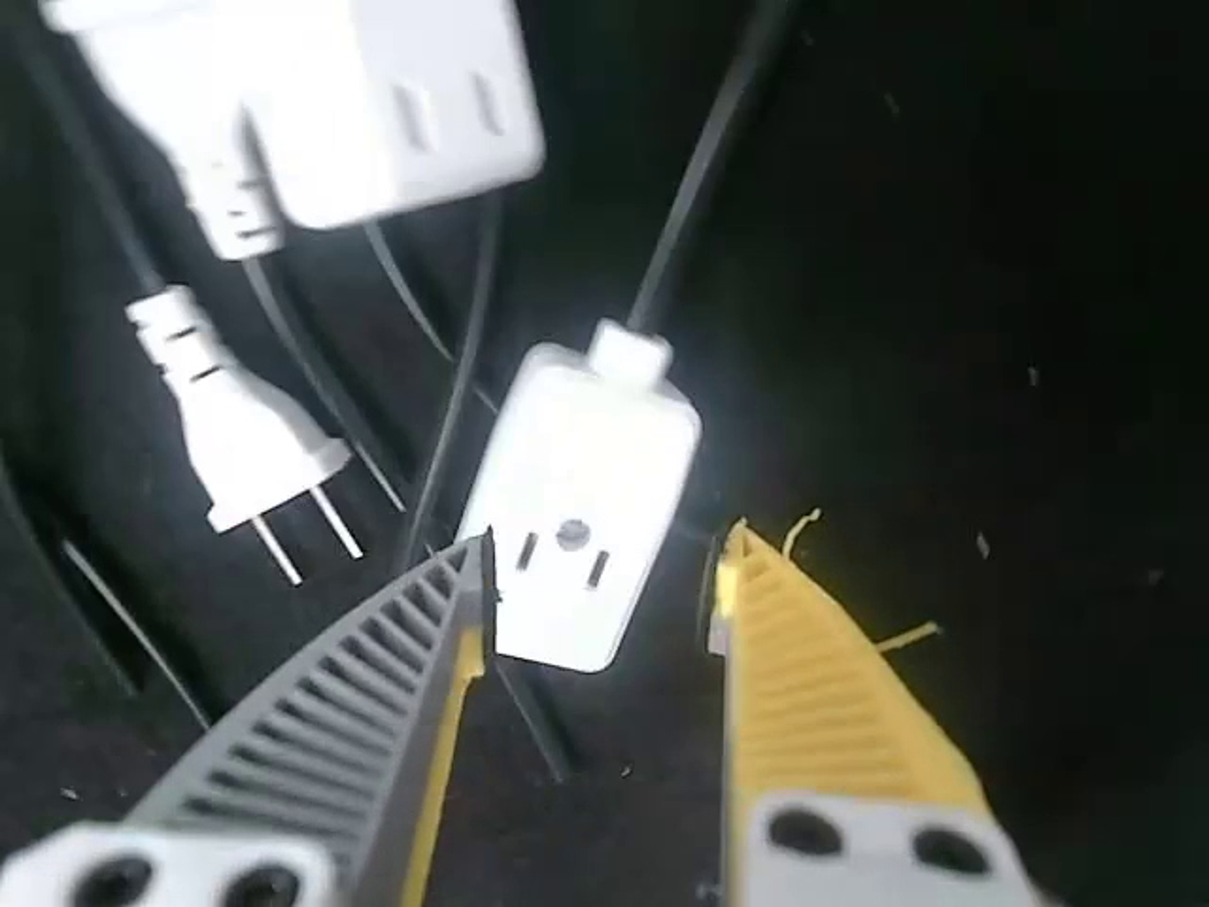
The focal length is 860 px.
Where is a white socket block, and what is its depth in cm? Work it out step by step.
Position in the image: (577, 463)
Opposite edges: (516, 657), (635, 330)
Span in the image = sqrt((635 - 516)**2 + (657 - 330)**2) = 348 px
Real span ~ 5.6 cm
Depth = focal length * real span / span in the image = 860 * 5.6 / 348 = 13.8 cm
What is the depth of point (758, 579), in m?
0.119
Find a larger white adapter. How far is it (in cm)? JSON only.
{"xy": [331, 97], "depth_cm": 9.7}
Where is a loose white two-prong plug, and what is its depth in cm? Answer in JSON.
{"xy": [237, 426], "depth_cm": 13.9}
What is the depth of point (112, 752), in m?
0.187
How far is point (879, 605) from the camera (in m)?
0.175
